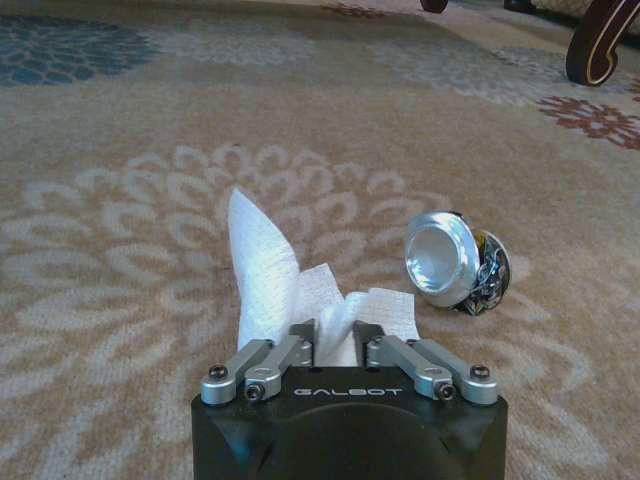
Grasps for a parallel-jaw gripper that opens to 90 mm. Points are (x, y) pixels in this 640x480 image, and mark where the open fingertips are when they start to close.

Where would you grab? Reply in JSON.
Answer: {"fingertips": [[395, 233], [511, 301]]}

